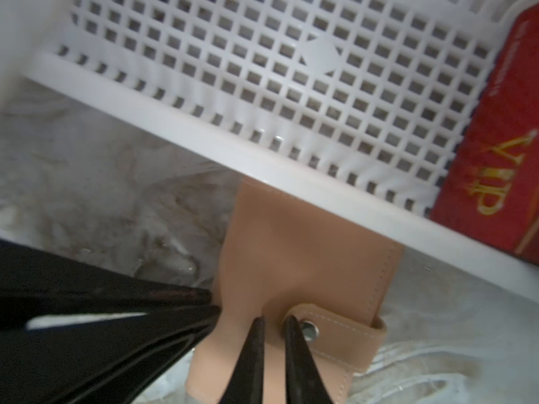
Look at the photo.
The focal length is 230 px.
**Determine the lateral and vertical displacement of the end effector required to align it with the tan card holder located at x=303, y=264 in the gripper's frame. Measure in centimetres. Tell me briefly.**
Shift 1.2 centimetres to the right and 2.1 centimetres up.

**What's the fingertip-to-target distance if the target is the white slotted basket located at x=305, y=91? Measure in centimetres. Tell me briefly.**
Close to 9.7 centimetres.

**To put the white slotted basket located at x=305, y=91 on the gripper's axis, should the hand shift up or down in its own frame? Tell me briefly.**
It's up in the gripper's frame.

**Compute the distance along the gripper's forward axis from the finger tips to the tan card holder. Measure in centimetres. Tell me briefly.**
Around 1.4 centimetres forward.

